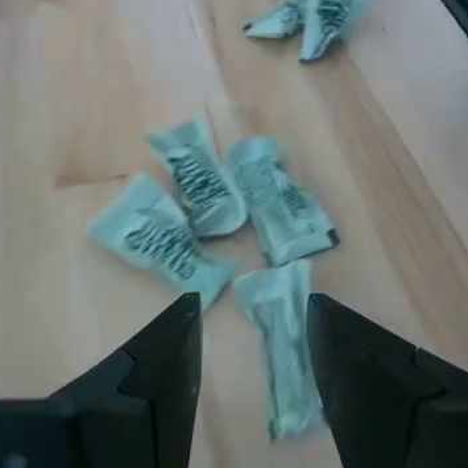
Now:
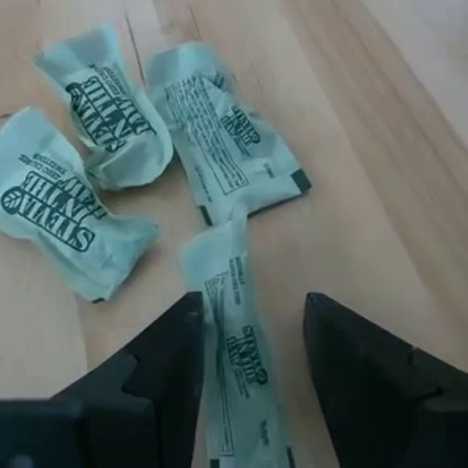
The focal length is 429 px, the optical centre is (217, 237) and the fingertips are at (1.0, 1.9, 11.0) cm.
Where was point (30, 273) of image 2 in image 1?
[147, 292]
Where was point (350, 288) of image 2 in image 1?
[364, 313]
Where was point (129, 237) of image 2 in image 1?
[217, 271]
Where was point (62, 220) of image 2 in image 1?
[172, 257]
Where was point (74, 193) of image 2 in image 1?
[179, 238]
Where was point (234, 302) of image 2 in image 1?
[289, 320]
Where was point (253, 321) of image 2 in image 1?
[302, 333]
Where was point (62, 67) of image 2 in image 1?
[165, 145]
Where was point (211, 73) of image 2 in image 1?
[274, 158]
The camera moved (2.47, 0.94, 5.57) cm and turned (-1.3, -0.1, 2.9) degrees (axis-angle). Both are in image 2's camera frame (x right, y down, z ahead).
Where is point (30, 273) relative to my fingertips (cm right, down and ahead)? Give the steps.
Same point in image 1: (147, 292)
Lens distortion: small
Corrected for the turn = (147, 292) rotated by (1.3, 0.1, -2.9) degrees = (151, 286)
Parallax in x = 151 - 30 = 121 px
Pixels from centre = 151 - 217 = -66 px
Depth = (focal length * move right - pixels from centre * move ahead) / parallax = (429 * 2.47 - (-66) * 5.57) / 121 = (1059.63 - (-367.62)) / 121 = 1427.25 / 121 = 11.8 cm
Right of the camera = (x - centre x) * depth / focal length = (30 - 217) * 11.8 / 429 = -5.1 cm
Down from the camera = (y - centre y) * depth / focal length = (273 - 237) * 11.8 / 429 = 1.0 cm
Offset = (right, down, depth) - fingertips = (-5.1, 1.0, 11.8) - (1.0, 1.9, 11.0) = (-6.1, -0.9, 0.8) cm
Between the fingers? no
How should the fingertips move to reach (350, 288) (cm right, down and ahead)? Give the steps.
Same point in image 1: (364, 313)
Lens distortion: small, but the shift is too small to rely on once the turn is undone
Estimated depth ≈ 11.3 cm
Right of the camera = (x - centre x) * depth / focal length = (350 - 217) * 11.3 / 429 = 3.5 cm
Down from the camera = (y - centre y) * depth / focal length = (288 - 237) * 11.3 / 429 = 1.3 cm
Offset = (right, down, depth) - fingertips = (3.5, 1.3, 11.3) - (1.0, 1.9, 11.0) = (2.5, -0.6, 0.3) cm
Between the fingers? maybe
